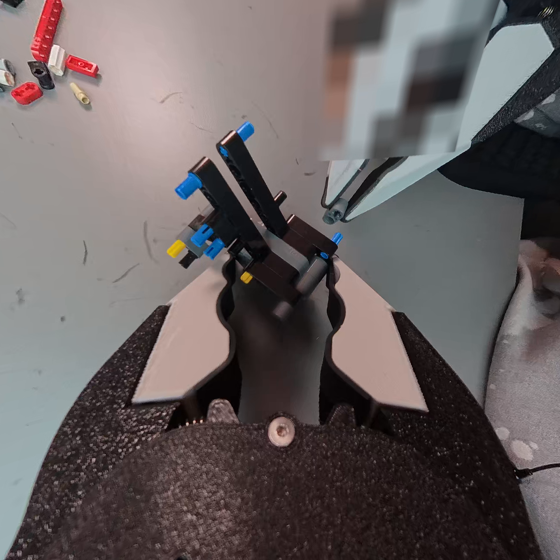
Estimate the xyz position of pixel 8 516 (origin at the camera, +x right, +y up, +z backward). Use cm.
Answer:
(-11.9, -10.4, -10.3)

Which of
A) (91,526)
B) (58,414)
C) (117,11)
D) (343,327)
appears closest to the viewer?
(91,526)

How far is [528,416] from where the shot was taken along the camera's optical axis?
5.91 inches

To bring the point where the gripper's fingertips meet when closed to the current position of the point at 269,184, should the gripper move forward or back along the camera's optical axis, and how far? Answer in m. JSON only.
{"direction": "forward", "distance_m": 0.020}

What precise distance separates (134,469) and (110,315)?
108 millimetres

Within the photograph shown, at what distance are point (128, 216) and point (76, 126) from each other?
69 millimetres

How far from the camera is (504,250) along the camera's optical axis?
21.4cm

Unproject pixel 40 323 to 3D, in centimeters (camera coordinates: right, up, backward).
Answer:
(-12.4, -2.3, -12.2)

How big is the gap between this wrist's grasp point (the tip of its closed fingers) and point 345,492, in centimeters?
12.2

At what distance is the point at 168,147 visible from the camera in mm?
160

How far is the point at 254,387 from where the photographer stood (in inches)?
5.48

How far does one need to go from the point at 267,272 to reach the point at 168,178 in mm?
101

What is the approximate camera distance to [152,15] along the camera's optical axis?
18.1 cm

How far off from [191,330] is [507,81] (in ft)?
0.54

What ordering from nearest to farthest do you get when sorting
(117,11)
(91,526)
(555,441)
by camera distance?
1. (91,526)
2. (555,441)
3. (117,11)

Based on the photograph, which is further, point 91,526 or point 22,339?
point 22,339

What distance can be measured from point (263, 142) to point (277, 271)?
120 mm

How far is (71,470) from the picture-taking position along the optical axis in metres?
0.05

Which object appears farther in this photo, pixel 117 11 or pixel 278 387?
pixel 117 11

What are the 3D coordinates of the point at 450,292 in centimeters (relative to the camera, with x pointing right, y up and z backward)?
(13.7, -1.0, -18.9)

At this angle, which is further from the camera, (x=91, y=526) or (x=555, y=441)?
(x=555, y=441)

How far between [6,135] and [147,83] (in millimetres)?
91

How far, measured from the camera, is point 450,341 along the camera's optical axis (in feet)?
0.59

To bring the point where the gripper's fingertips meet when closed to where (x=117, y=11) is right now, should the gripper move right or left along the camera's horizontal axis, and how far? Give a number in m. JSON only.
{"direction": "left", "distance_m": 0.121}

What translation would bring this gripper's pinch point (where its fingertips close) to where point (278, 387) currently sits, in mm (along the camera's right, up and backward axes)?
(-1, -80, 10)

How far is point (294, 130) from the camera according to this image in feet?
0.62

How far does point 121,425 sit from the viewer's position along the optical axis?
0.06 meters
